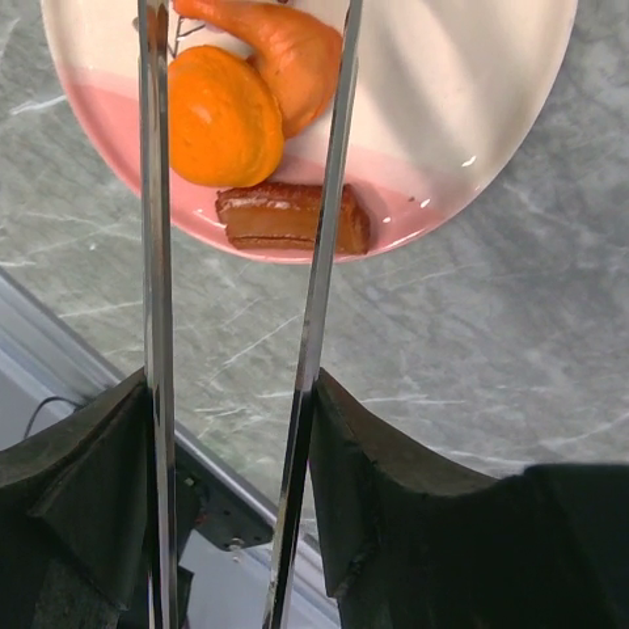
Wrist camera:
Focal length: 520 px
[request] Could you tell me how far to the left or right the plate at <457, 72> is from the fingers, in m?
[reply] Right by 0.085 m
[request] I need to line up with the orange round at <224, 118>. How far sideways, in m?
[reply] Left by 0.006 m
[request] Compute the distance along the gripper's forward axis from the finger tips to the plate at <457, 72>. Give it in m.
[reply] Roughly 0.118 m
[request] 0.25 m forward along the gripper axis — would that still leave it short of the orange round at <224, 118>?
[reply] No
